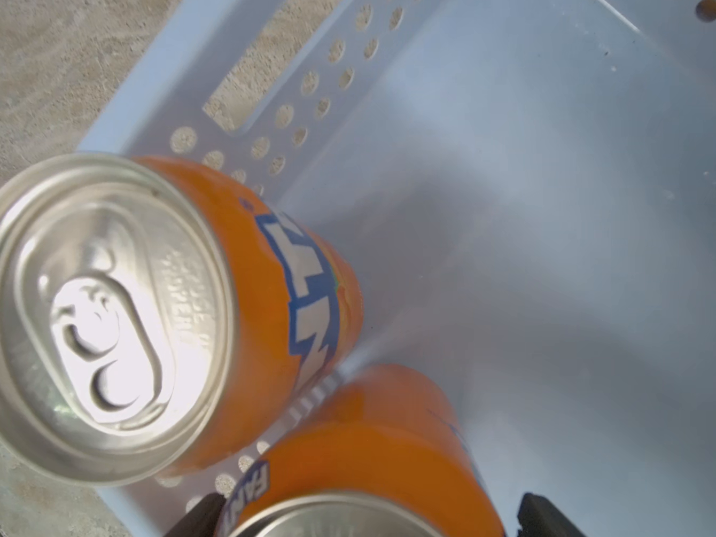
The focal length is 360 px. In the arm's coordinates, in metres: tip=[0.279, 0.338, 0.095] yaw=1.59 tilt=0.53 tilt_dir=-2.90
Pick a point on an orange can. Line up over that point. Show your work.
Orange can: at (155, 307)
Spot straight below the gripper: (375, 510)
Offset right in the picture ≈ -0.034 m
Offset up in the picture ≈ 0.049 m
Picture right, in the arm's axes = (cos(yaw), sin(yaw)) = (cos(1.59), sin(1.59)) = (-0.019, 1.000)
Picture up, in the arm's axes = (-sin(yaw), cos(yaw)) = (-1.000, -0.019)
Move = offset right * picture right + offset up * picture up = -0.034 * (-0.019, 1.000) + 0.049 * (-1.000, -0.019) = (-0.048, -0.035) m
Goal = tip + move = (0.279, 0.338) + (-0.048, -0.035) = (0.231, 0.303) m
Length of the move = sqrt((-0.048)^2 + (-0.035)^2) = 0.059 m
Lined up to begin with (within 0.02 m)? 0.059 >= 0.02, so no
